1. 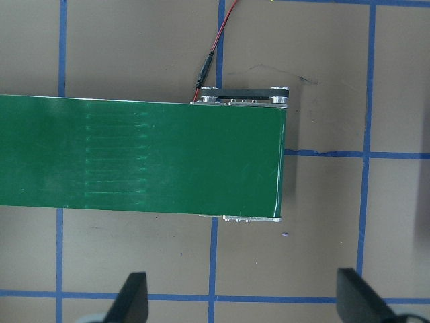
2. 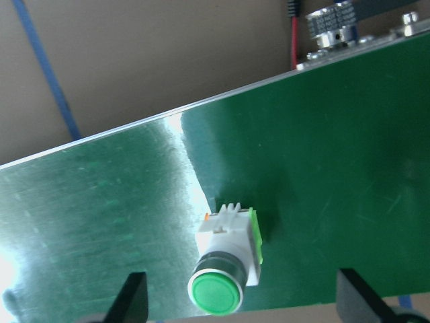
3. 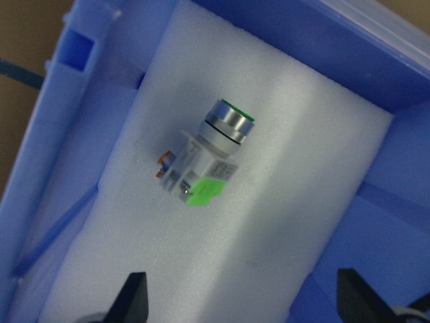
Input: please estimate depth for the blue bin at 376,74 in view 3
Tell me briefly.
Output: 20.9cm from the camera.
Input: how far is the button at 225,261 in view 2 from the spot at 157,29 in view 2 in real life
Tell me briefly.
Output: Somewhere around 18.5cm.
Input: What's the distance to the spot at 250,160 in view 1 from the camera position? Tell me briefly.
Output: Looks like 42.0cm.
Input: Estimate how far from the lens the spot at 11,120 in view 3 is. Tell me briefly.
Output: Close to 22.0cm.
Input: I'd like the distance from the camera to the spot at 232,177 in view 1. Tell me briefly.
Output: Looks like 42.0cm.
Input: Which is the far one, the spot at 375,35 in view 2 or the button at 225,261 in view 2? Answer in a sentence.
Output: The spot at 375,35 in view 2 is the farther one.
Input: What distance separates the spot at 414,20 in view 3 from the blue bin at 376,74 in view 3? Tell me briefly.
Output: Roughly 7.3cm.
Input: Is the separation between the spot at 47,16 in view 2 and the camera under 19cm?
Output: No
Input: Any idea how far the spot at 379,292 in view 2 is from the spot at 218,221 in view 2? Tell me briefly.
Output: About 11.3cm apart.
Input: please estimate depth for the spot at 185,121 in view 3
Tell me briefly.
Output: Close to 23.2cm.
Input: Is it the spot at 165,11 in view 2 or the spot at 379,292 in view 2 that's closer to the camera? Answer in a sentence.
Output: The nearer one is the spot at 379,292 in view 2.
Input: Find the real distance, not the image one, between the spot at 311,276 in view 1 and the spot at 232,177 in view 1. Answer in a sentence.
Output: I'd say 22.6cm.
